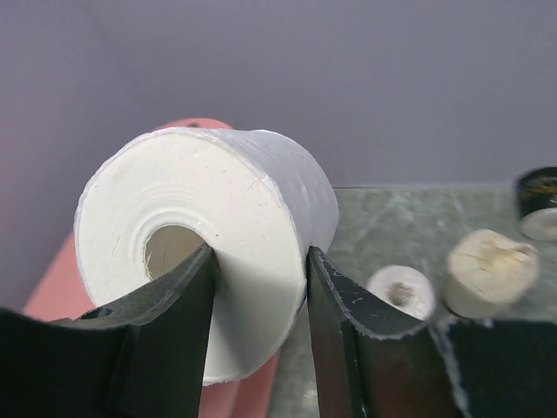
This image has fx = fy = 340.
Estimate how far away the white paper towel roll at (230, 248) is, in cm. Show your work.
True span ≈ 9.9 cm
Opposite edges: (108, 159), (302, 301)
Span in pixels = √((302 - 108)² + (301 - 159)²) = 240 px
Depth = focal length × true span / span in pixels = 340 × 9.9 / 240 = 14.0 cm
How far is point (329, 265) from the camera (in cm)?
11.4
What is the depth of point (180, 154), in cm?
13.3
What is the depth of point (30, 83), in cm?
41.3
